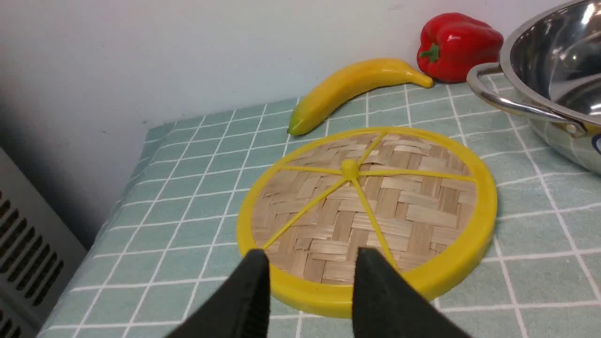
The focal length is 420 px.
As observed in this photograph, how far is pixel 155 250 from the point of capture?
0.400 metres

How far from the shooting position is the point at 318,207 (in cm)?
34.0

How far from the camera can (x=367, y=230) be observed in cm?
31.1

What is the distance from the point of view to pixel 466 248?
0.944ft

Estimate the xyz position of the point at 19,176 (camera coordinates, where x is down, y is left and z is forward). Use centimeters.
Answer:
(0.3, 37.9, 57.0)

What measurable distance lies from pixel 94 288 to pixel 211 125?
0.901 feet

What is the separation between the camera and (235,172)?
1.548 feet

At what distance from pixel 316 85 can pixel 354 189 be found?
275mm

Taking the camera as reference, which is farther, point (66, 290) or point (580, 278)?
point (66, 290)

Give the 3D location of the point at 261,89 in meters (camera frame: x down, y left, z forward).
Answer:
(-0.119, 0.057, 0.594)

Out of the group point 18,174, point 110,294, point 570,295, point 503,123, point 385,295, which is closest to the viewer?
point 385,295

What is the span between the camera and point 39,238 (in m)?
0.576

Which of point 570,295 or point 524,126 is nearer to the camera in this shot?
point 570,295

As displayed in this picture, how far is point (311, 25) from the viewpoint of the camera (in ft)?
1.746

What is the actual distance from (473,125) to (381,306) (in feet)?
1.239

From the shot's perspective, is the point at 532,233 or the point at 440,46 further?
the point at 440,46

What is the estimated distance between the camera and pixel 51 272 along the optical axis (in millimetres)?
583

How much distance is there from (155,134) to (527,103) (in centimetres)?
48.5

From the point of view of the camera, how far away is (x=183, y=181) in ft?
1.596

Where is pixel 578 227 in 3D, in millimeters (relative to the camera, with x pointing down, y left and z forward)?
(37, -193, 297)

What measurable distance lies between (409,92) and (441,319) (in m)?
0.457

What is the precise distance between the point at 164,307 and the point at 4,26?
1.600 ft

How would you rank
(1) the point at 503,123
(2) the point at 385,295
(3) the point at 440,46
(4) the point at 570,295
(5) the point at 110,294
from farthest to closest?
(3) the point at 440,46 → (1) the point at 503,123 → (5) the point at 110,294 → (4) the point at 570,295 → (2) the point at 385,295
